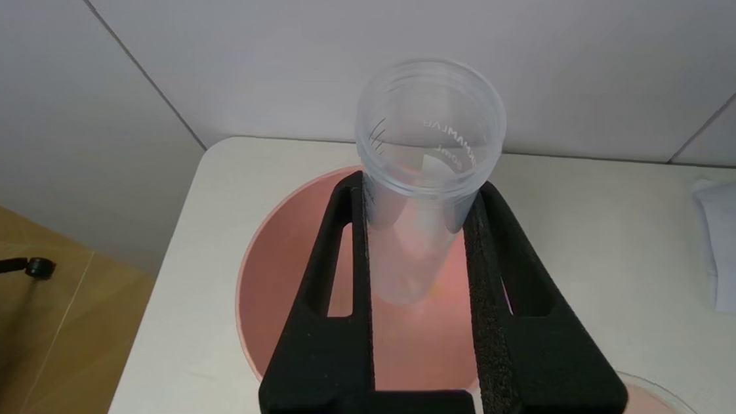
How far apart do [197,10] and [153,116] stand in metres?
0.14

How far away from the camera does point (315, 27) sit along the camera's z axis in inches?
10.04

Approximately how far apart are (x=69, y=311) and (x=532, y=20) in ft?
4.46

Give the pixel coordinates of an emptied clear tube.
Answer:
[425,165]

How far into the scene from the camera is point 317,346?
75mm

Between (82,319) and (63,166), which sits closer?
(63,166)

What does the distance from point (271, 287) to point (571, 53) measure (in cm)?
22.9

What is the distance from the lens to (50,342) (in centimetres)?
113.5

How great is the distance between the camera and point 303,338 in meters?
0.08

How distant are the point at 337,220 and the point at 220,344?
0.23m

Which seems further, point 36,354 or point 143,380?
point 36,354

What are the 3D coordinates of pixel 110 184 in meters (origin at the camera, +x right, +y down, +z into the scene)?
(-0.310, -0.028, 0.514)

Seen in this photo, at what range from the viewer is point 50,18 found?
0.904 ft

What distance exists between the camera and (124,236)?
713 millimetres

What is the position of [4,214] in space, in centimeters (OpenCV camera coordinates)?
(-114.3, 2.3, 134.4)

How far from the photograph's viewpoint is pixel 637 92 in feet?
0.87

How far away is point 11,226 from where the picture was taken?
51.76 inches

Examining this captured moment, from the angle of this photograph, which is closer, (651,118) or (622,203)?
(651,118)
